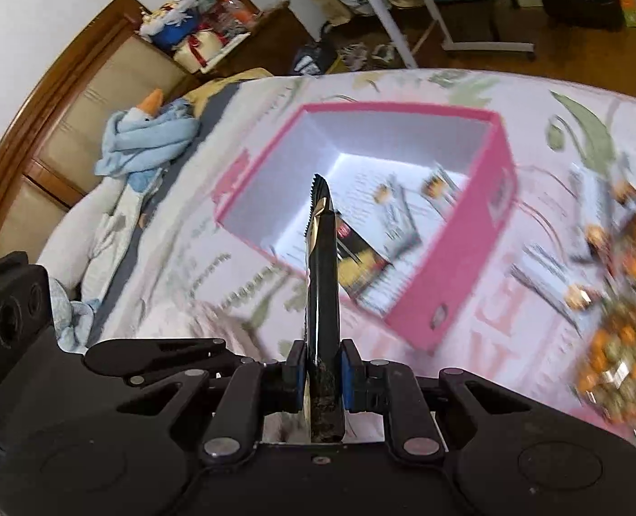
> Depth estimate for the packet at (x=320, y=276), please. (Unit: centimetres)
Somewhere near 15 centimetres.
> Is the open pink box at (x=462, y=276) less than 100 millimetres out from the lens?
no
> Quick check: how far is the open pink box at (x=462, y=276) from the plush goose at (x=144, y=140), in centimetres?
Looks like 98 centimetres.
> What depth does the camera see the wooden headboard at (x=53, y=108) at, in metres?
Depth: 0.93 metres.
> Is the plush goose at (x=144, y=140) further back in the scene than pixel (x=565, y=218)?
yes
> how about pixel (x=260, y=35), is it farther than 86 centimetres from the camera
yes
